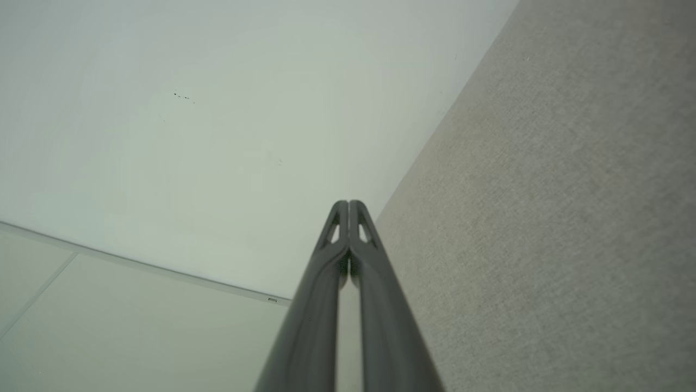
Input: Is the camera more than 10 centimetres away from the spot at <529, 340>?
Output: yes
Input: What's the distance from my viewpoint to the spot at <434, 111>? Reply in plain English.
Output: In camera coordinates, the spot at <434, 111> has a depth of 58.3 centimetres.
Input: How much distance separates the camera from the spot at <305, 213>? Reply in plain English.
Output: The spot at <305, 213> appears at a camera distance of 79.4 centimetres.
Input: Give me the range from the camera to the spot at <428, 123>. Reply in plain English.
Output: The camera is separated from the spot at <428, 123> by 59.9 centimetres.
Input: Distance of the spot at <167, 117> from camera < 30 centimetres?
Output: no
